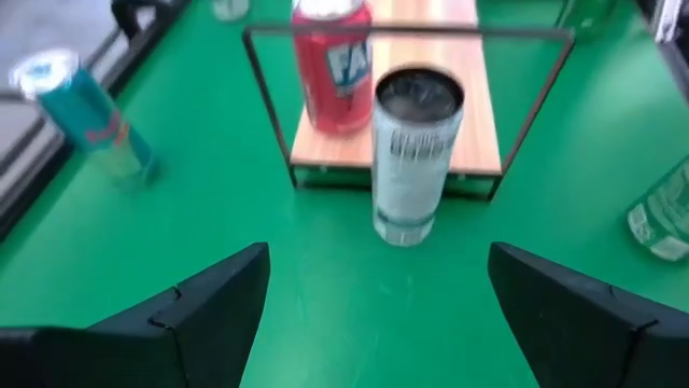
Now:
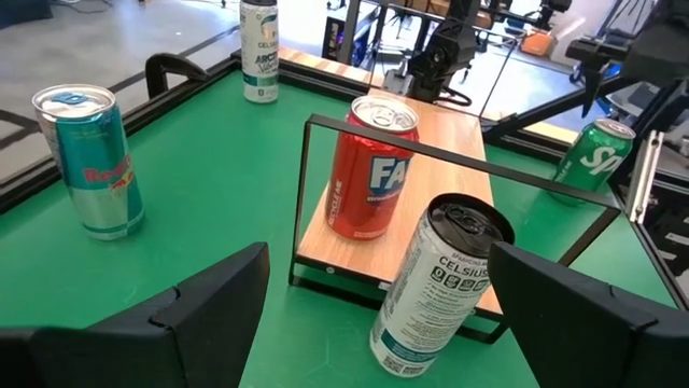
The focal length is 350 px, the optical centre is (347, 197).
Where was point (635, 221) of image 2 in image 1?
[661, 40]
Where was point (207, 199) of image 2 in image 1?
[207, 131]
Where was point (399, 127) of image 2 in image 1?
[346, 13]
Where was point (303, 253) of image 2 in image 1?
[295, 160]
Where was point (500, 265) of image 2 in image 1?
on the gripper
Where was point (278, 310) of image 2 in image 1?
[290, 213]
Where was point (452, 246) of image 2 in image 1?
[403, 118]
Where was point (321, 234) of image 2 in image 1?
[309, 138]
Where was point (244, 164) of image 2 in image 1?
[233, 88]
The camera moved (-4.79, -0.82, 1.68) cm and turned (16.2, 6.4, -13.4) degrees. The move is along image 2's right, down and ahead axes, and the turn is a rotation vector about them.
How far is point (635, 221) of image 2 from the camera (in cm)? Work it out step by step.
Match in image 1: (661, 40)
Lens distortion: small
Without the rotation = (661, 40) rotated by (-16.2, -6.4, 13.4) degrees = (596, 216)
Shift in x = 596 - 635 = -39 px
Pixels from centre = 596 - 347 = 249 px
Depth = (focal length · move right - pixels from centre · move ahead) / shift = (350 · (-4.79) - 249 · 1.68) / (-39) = (-1676.5 - 418.32) / (-39) = -2094.82 / (-39) = 53.7 cm
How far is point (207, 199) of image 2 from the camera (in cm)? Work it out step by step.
Match in image 1: (207, 131)
Lens distortion: small
Without the rotation = (207, 131) rotated by (-16.2, -6.4, 13.4) degrees = (172, 193)
Shift in x = 172 - 207 = -35 px
Pixels from centre = 172 - 347 = -175 px
Depth = (focal length · move right - pixels from centre · move ahead) / shift = (350 · (-4.79) - (-175) · 1.68) / (-35) = (-1676.5 - (-294)) / (-35) = -1382.5 / (-35) = 39.5 cm
